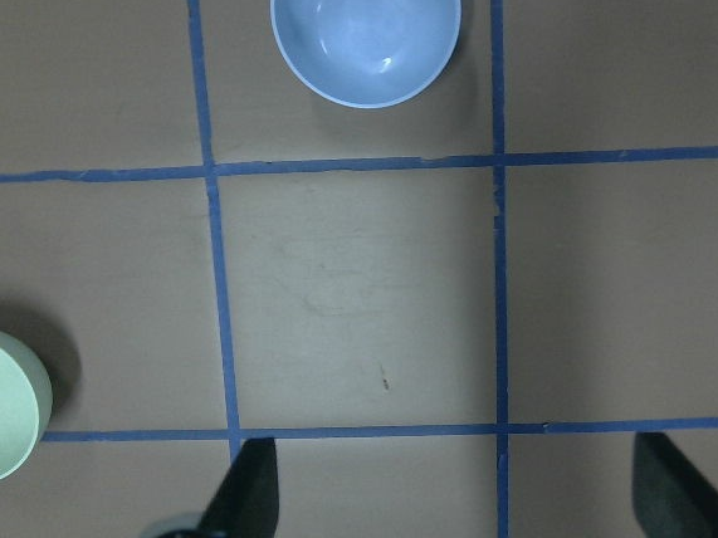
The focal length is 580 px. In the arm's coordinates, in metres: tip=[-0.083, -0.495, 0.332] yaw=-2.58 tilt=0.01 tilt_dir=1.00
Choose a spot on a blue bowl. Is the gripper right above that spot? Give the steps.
Blue bowl: pixel (365, 4)
Where the gripper would land: (426, 259)
Offset right in the picture: about -0.045 m
Offset up in the picture: about 0.206 m
Picture right, in the arm's axes = (cos(yaw), sin(yaw)) = (cos(-2.58), sin(-2.58)) = (-0.846, -0.533)
Picture up, in the arm's axes = (-sin(yaw), cos(yaw)) = (0.533, -0.846)
Move = offset right * picture right + offset up * picture up = -0.045 * (-0.846, -0.533) + 0.206 * (0.533, -0.846) = (0.148, -0.150) m
Target = tip + move = (-0.083, -0.495) + (0.148, -0.150) = (0.065, -0.645) m
Distance to move = sqrt(0.148^2 + (-0.150)^2) = 0.211 m
Lined up (within 0.02 m)? 0.211 >= 0.02, so no
